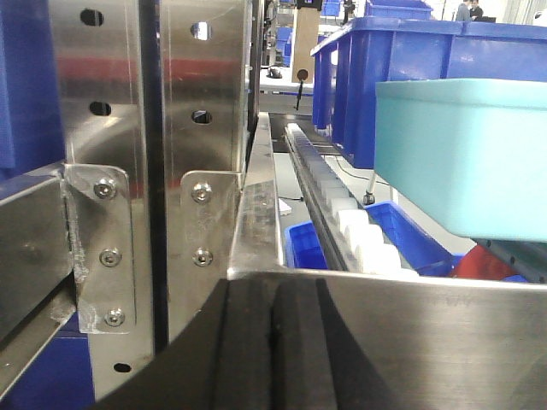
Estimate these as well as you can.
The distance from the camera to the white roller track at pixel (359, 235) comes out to 277 mm.
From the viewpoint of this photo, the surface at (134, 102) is 249 mm away.
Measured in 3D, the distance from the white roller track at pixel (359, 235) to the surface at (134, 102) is 163 mm.
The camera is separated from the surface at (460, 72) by 487 mm.
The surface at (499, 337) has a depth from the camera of 184 mm.
